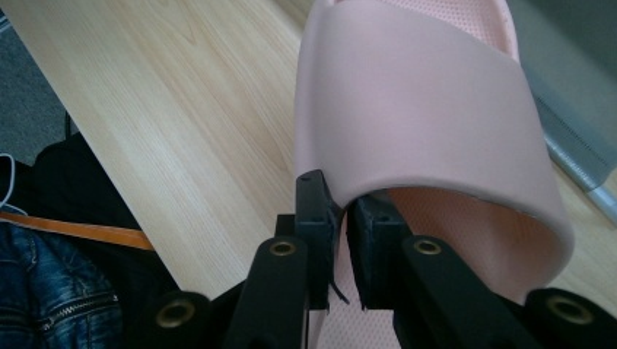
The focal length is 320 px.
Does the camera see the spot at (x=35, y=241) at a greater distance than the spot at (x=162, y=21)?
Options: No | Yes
Yes
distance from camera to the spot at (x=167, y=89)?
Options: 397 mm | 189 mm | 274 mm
274 mm
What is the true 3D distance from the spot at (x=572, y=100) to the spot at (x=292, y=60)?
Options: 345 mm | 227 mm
227 mm
